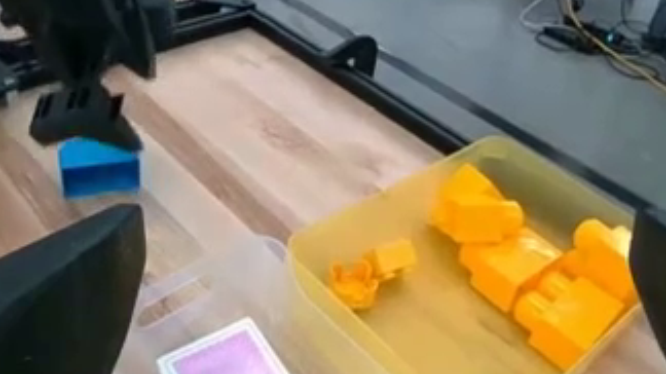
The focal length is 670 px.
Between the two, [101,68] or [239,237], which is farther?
[239,237]

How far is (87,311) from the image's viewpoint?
89 mm

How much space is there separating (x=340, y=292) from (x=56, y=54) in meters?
0.26

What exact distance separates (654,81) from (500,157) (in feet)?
8.43

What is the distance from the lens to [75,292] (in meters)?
0.09

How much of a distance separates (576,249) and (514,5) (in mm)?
2964

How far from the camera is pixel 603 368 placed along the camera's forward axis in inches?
19.79

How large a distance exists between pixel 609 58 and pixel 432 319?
275.0cm

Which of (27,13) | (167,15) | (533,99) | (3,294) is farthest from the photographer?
(533,99)

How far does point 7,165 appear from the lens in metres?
0.58

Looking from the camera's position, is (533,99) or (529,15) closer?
(533,99)

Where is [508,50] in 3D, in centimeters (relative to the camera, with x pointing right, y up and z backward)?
(76.5, 59.6, -287.0)

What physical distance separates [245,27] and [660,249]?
795 mm

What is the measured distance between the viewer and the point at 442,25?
2.97 m

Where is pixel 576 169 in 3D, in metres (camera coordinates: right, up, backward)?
(0.814, 0.061, -2.241)

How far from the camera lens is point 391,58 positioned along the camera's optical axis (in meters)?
2.66

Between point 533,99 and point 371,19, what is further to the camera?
point 371,19

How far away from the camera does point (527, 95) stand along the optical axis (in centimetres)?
258.8

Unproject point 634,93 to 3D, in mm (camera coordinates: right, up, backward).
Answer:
(1235, 385, -2716)

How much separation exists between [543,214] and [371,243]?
16.7cm

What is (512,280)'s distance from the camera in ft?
1.68

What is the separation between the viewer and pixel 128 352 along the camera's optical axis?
1.501 ft

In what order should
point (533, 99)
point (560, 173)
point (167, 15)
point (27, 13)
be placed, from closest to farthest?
point (27, 13) < point (167, 15) < point (560, 173) < point (533, 99)
